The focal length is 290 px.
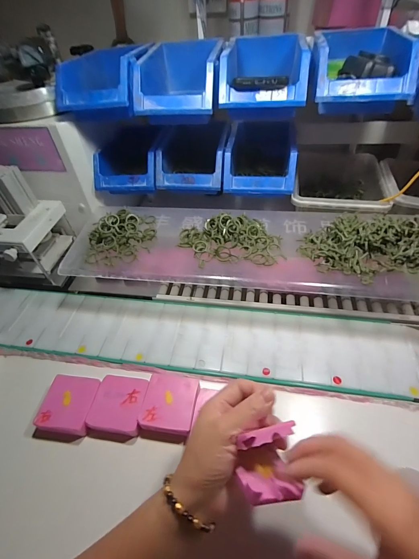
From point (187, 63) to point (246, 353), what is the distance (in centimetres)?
52.7

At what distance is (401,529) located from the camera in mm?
178

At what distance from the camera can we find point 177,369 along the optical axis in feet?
1.398

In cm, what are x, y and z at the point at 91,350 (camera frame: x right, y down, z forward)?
(-18.3, 11.0, 45.1)

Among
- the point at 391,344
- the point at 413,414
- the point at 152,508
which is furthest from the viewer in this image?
the point at 391,344

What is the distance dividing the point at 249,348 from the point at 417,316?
0.895 ft

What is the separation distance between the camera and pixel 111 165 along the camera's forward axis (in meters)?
0.582

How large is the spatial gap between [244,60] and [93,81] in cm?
27.5

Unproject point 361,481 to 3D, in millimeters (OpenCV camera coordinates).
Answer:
(106, 140, 201)

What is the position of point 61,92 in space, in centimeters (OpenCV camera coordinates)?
(-23.1, -29.2, 45.1)

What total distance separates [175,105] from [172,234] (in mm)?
195

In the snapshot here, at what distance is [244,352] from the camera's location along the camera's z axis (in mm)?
432

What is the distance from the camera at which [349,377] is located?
0.398 meters

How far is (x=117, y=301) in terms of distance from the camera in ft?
1.692

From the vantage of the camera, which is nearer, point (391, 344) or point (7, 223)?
point (391, 344)

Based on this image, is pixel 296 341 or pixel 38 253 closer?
pixel 296 341

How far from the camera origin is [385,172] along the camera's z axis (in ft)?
1.706

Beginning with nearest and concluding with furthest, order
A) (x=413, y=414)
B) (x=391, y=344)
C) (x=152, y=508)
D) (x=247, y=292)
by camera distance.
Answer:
(x=152, y=508), (x=413, y=414), (x=391, y=344), (x=247, y=292)

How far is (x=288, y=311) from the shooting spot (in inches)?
18.72

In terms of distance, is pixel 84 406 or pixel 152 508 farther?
pixel 84 406

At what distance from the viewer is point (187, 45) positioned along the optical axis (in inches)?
20.31

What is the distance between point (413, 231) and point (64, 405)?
51.7 centimetres

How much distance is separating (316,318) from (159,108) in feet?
1.319
